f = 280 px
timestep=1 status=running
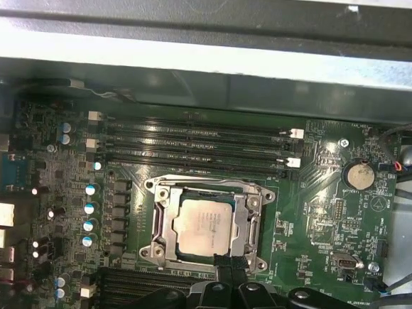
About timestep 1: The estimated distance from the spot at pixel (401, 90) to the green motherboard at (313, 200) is 16.2 cm.
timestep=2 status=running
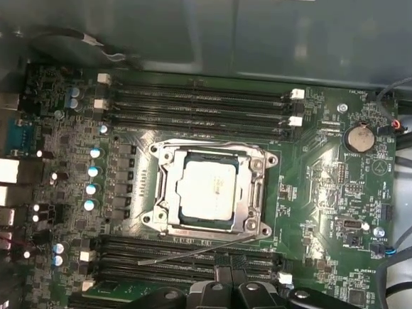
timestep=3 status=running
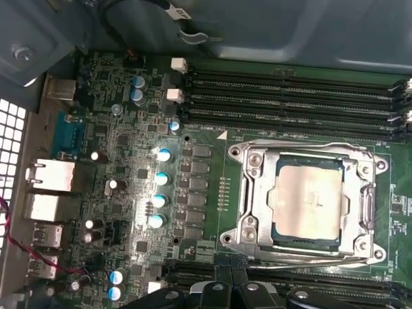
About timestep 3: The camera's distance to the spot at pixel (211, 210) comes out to 18.1 cm.
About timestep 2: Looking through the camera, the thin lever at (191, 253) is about 22.0 cm away.
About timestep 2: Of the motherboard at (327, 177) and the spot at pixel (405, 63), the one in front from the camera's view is the spot at pixel (405, 63).
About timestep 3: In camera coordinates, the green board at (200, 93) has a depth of 19.0 cm.
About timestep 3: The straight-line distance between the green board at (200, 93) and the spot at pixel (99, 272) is 13.4 cm.
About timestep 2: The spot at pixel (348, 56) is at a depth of 17.5 cm.
